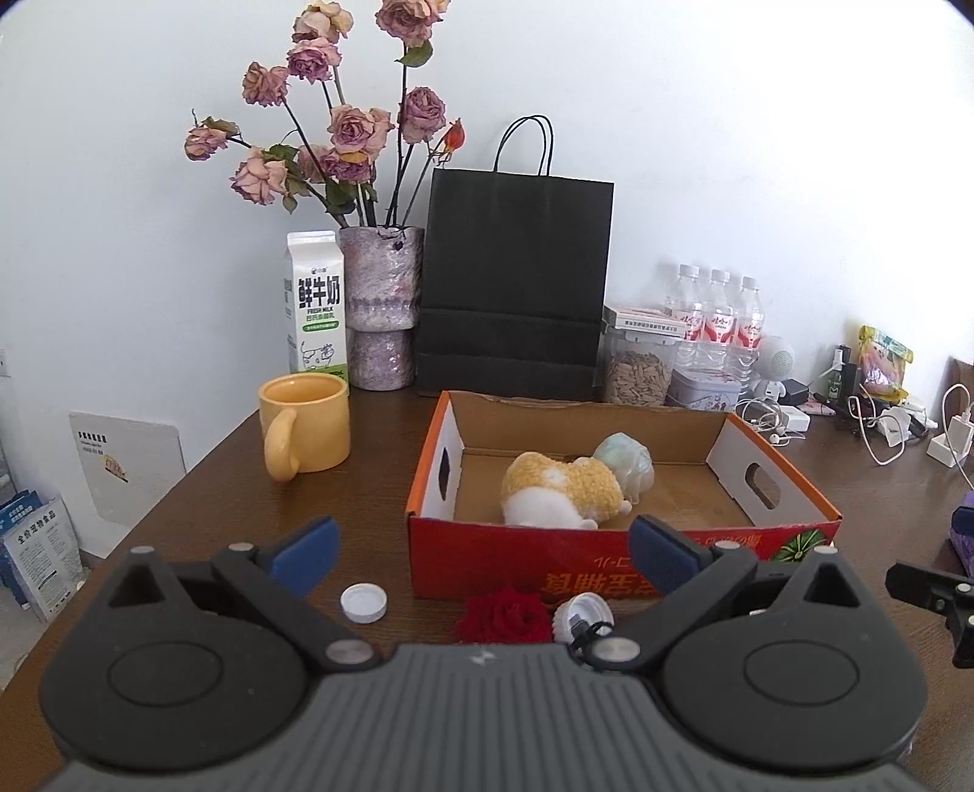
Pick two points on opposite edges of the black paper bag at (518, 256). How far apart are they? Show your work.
Physical size ≈ 24.7 cm
Endpoints: (425, 248), (606, 265)
Apparent size = sqrt((606 - 425)^2 + (265 - 248)^2) = 182 px
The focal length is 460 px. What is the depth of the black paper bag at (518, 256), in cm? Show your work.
Depth = focal length * physical size / apparent size = 460 * 24.7 / 182 = 62.4 cm
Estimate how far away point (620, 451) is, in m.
0.394
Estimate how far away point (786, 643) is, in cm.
5.2
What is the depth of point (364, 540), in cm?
34.3
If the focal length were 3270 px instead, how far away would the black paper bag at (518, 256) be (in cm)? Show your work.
Depth = focal length * physical size / apparent size = 3270 * 24.7 / 182 = 443.8 cm
